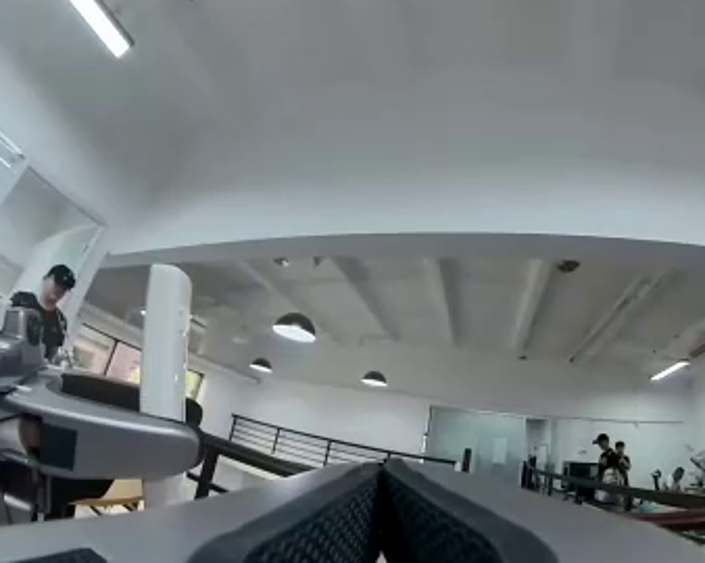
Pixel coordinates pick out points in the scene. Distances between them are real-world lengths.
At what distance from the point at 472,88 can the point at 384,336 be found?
4.874 m

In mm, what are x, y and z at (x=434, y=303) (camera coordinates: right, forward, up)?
(1318, 4926, -346)

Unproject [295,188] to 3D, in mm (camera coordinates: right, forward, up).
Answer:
(-367, 1979, 589)

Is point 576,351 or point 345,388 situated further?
point 345,388

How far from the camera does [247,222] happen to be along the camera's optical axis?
1984 mm

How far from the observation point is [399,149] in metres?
1.835

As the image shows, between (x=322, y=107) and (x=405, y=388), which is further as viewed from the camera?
(x=405, y=388)

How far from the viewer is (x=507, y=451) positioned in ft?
16.668

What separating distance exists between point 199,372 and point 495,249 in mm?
6896

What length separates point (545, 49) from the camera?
1681 millimetres

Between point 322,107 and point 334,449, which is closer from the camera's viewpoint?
point 322,107

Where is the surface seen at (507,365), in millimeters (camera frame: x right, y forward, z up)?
(3034, 5587, -1641)

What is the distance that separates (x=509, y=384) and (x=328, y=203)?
17.708ft

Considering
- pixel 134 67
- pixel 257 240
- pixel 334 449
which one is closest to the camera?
pixel 257 240

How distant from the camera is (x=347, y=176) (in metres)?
1.865

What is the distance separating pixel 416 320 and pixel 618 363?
4.156 m

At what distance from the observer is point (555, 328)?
456.3 centimetres

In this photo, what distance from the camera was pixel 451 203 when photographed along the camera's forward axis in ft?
4.912

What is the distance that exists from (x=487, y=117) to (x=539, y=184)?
2.122 feet

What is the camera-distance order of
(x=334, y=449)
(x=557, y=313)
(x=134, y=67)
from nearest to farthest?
1. (x=134, y=67)
2. (x=557, y=313)
3. (x=334, y=449)

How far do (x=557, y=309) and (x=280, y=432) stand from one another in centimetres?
577.0

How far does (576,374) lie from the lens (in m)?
5.048

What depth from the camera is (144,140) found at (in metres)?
2.901
